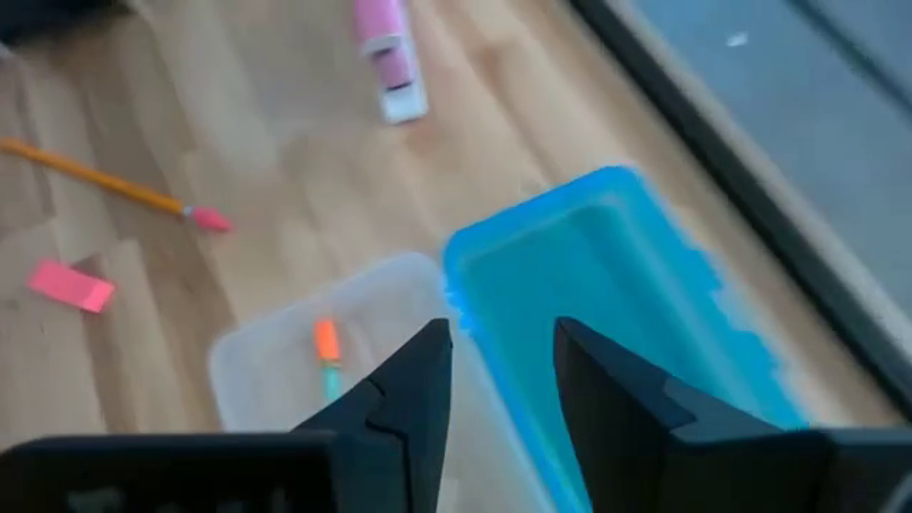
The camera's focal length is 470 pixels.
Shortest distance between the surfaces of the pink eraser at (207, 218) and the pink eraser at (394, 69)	13.6cm
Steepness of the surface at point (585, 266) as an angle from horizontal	2°
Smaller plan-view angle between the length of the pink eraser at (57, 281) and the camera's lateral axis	21°
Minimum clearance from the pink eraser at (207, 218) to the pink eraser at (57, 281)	6.3cm
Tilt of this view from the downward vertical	20°
